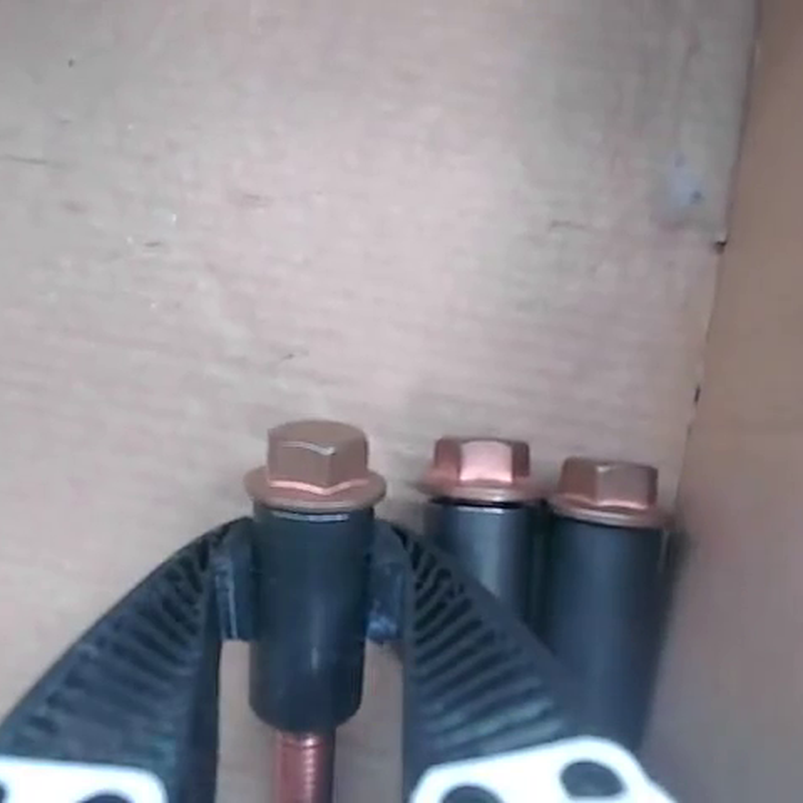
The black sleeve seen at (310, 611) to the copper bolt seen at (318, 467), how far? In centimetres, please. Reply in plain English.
Taking depth into account, the black sleeve seen at (310, 611) and the copper bolt seen at (318, 467) are 2.2 centimetres apart.

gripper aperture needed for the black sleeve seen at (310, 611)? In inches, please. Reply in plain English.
To fit around the black sleeve seen at (310, 611), the fingers should spread 0.7 inches.

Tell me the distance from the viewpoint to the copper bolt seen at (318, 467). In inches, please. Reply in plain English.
Along the camera's viewing axis, the copper bolt seen at (318, 467) is 4.4 inches out.

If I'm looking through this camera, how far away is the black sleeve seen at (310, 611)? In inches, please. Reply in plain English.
In camera coordinates, the black sleeve seen at (310, 611) has a depth of 4.5 inches.

